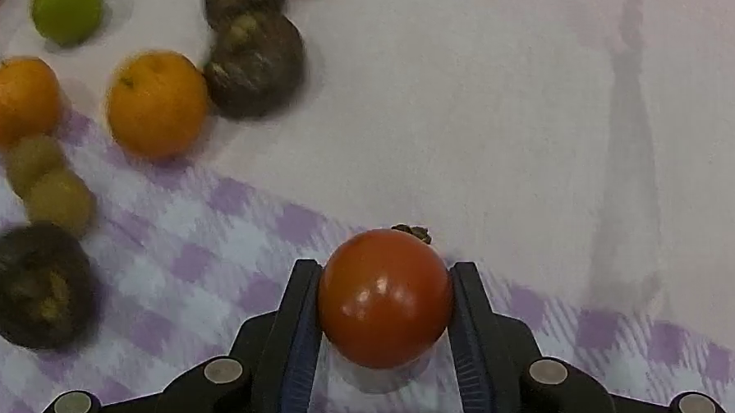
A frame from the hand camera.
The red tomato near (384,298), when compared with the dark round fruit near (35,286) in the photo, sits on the right.
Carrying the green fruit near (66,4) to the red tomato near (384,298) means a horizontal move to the right in the frame.
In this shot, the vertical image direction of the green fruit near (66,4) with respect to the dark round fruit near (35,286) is up.
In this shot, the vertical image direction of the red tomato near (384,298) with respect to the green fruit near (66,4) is down.
